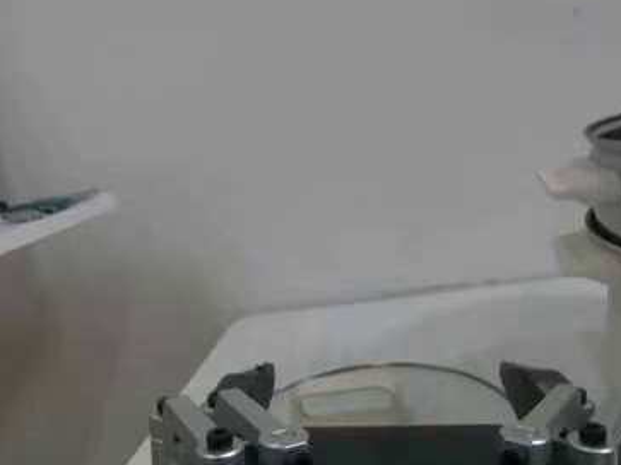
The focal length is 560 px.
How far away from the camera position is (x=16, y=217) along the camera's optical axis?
0.565 m

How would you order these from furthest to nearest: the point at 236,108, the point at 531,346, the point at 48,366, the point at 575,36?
1. the point at 48,366
2. the point at 236,108
3. the point at 575,36
4. the point at 531,346

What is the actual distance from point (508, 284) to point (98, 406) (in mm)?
653

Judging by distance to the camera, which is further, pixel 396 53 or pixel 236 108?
pixel 236 108

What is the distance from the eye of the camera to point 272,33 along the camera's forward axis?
0.710m

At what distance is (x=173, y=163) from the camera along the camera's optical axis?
2.554 ft

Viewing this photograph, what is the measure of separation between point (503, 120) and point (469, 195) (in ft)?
0.338

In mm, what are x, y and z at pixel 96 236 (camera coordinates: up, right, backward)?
(-7, -302, -828)

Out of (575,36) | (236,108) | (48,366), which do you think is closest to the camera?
(575,36)

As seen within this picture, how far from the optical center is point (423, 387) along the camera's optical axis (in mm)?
520

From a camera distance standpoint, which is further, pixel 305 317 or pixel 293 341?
pixel 305 317

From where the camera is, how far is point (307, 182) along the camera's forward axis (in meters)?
0.751

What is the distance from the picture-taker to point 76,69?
771 millimetres

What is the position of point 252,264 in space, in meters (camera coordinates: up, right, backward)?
(-0.045, -0.079, -0.796)

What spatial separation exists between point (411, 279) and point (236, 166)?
0.917ft

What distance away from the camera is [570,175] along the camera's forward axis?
0.389 m

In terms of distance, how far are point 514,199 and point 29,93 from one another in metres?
0.660

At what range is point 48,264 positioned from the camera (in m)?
0.855

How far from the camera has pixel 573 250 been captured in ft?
1.376

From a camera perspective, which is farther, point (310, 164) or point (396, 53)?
point (310, 164)

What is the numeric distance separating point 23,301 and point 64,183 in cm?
20.3

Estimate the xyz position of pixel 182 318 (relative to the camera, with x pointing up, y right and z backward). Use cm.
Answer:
(-12.6, -18.5, -83.8)

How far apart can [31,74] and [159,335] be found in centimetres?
39.9
